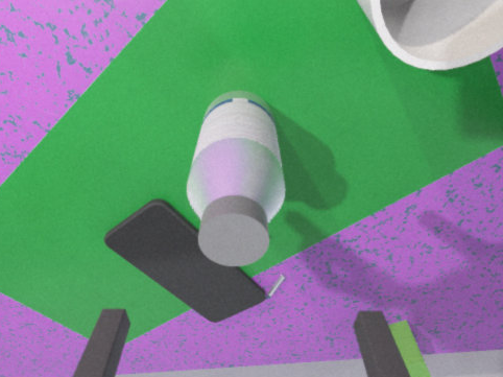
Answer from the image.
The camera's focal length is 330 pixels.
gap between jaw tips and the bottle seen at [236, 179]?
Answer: 0.061 meters.
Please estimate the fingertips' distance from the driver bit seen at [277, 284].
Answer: 0.222 meters.
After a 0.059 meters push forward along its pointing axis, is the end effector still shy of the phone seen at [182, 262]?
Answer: Yes.
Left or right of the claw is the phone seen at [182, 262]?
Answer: Left.
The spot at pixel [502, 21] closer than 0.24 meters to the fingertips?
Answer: Yes.
